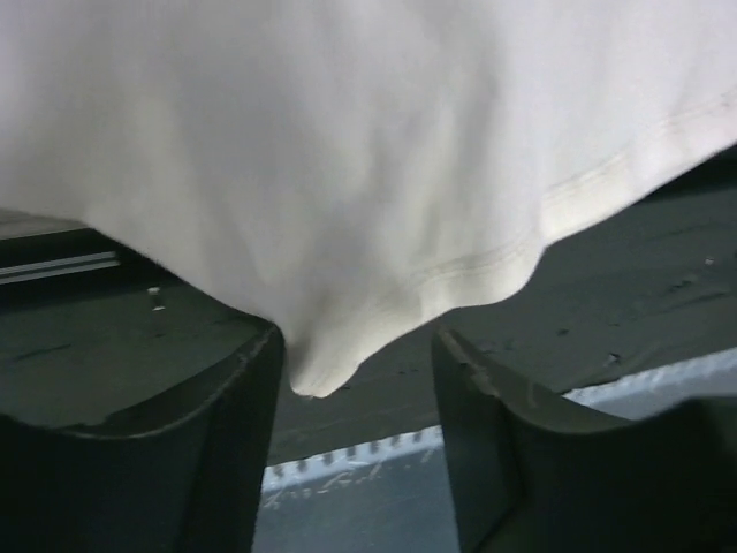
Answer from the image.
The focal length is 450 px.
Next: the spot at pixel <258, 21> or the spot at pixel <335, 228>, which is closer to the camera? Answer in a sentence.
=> Of the spot at pixel <258, 21> and the spot at pixel <335, 228>, the lower depth value goes to the spot at pixel <258, 21>.
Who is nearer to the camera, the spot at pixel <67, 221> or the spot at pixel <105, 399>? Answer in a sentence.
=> Of the spot at pixel <67, 221> and the spot at pixel <105, 399>, the one in front from the camera's view is the spot at pixel <67, 221>.
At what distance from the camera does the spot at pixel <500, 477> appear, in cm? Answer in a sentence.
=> Judging by eye, the spot at pixel <500, 477> is 7.9 centimetres from the camera.
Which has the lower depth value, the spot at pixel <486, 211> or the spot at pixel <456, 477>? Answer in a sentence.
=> Between the spot at pixel <486, 211> and the spot at pixel <456, 477>, the lens is nearest to the spot at pixel <456, 477>.
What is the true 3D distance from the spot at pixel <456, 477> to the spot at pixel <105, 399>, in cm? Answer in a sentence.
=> The distance from the spot at pixel <456, 477> to the spot at pixel <105, 399> is 11.3 centimetres.
